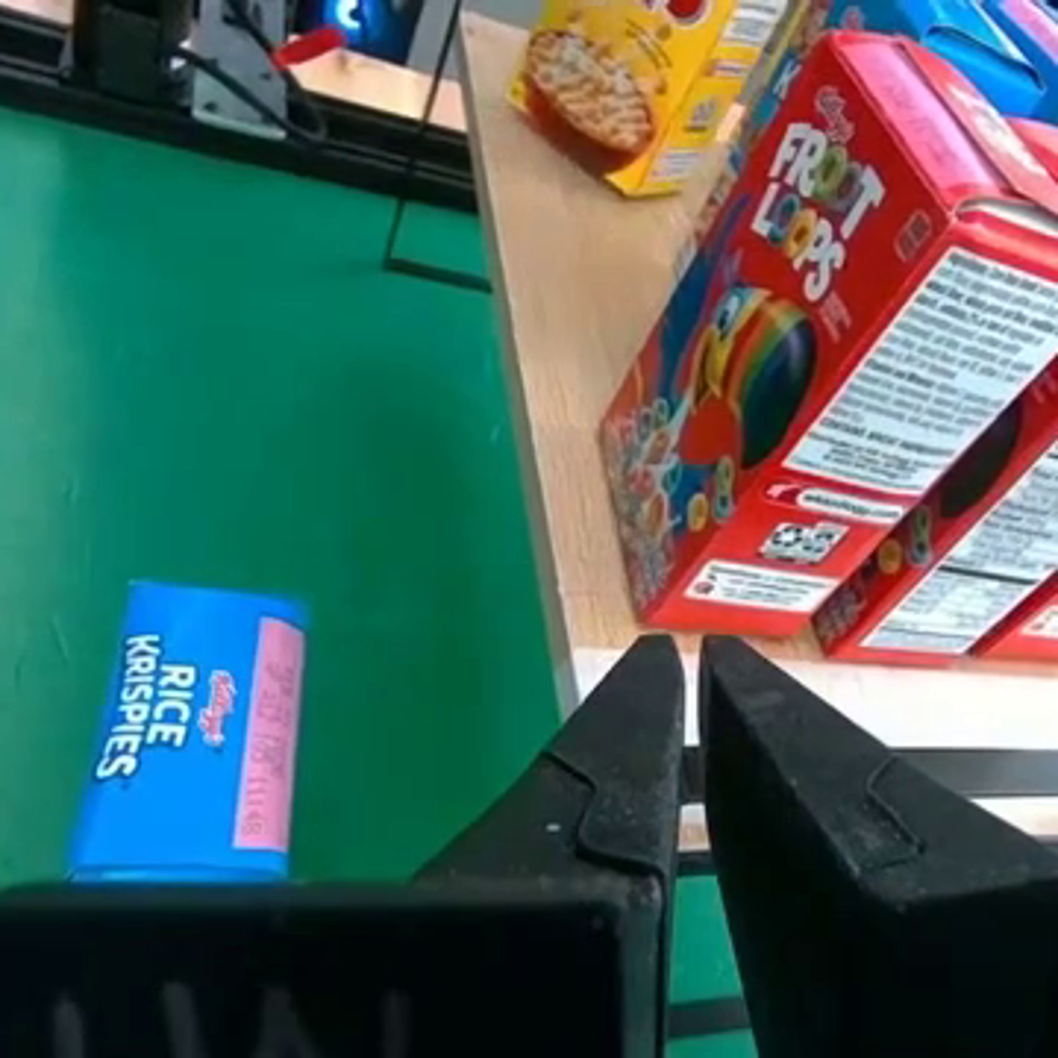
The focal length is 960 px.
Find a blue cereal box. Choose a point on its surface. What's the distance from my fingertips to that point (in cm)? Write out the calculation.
Where the fingertips would meet: at (706, 691), depth ≈ 10.9 cm
Blue cereal box: at (195, 747), depth ≈ 19.6 cm
Forward = object depth - fingertip depth = 19.6 - 10.9 = 8.7 cm
Right of the fingertips ≈ -9.6 cm
Down from the fingertips ≈ 2.6 cm
Straight-line distance = √(forward² + right² + down²) = √(8.7² + (-9.6)² + 2.6²) = 13.2 cm
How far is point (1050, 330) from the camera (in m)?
0.174
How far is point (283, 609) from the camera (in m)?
0.225
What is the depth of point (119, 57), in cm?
50.0
